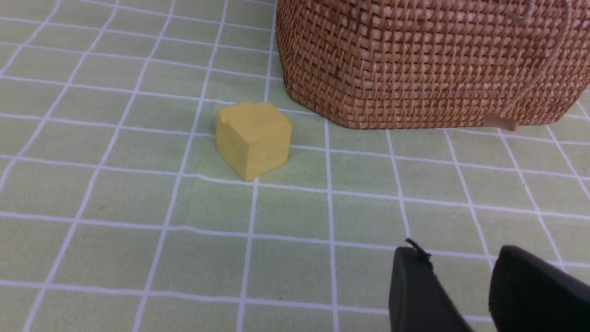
The point at (24, 188) appears at a camera distance of 9.6 in.
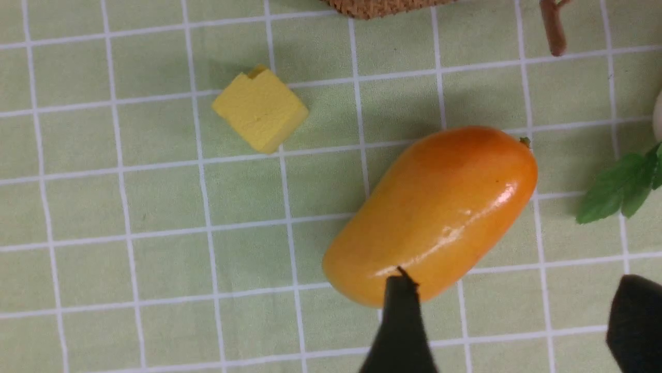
The mango seen at (429, 213) appears at a camera distance of 8.7 in.
